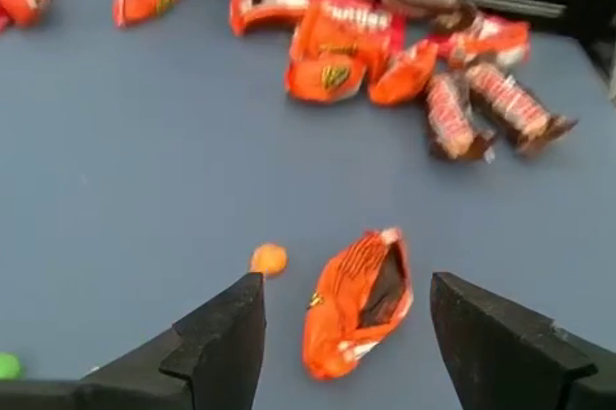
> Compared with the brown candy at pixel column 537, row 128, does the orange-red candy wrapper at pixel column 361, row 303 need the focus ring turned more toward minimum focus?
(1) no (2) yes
2
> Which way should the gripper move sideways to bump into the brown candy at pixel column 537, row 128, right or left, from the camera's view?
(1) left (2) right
2
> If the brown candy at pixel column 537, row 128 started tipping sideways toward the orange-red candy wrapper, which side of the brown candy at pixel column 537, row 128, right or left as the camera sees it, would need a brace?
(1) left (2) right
1
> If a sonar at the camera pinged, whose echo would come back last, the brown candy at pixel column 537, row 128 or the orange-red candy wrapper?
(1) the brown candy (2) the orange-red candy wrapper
1
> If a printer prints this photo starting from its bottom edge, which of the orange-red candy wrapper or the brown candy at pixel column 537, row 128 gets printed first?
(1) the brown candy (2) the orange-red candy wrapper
2
